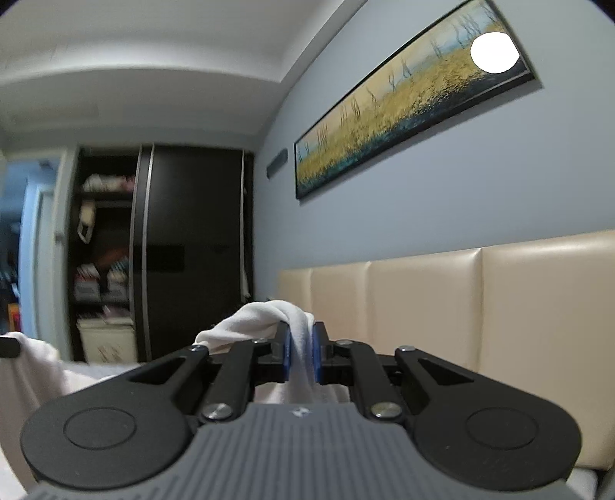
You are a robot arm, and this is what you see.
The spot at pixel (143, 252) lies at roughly 2242 millimeters from the camera.
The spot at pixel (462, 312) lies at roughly 684 millimeters from the camera.
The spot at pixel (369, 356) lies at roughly 87 millimeters from the camera.
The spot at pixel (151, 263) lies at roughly 2265 millimeters from the camera.
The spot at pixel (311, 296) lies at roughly 1453 millimeters from the camera.
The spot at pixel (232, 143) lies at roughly 2652 millimeters from the camera.
